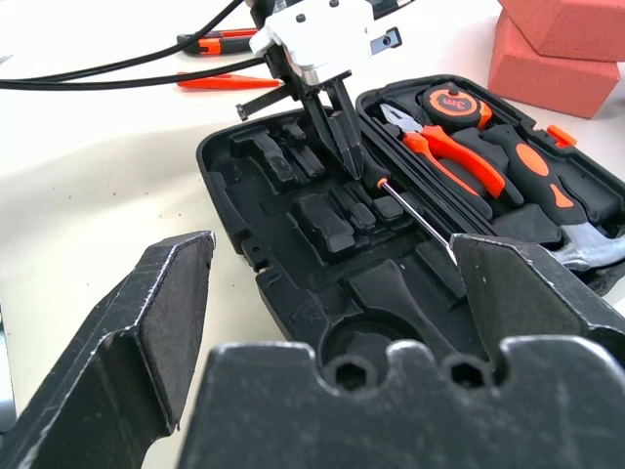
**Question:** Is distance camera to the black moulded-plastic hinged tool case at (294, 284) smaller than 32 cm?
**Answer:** Yes.

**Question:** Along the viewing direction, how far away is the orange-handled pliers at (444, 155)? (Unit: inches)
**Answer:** 12.6 in.

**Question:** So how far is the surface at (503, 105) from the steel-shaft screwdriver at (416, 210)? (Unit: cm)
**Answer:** 17.1 cm.

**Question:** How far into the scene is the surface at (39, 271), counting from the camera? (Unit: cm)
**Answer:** 25.0 cm.

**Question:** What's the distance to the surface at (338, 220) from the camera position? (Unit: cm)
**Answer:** 26.0 cm.

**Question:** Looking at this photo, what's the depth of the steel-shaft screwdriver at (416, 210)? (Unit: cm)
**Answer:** 27.4 cm.

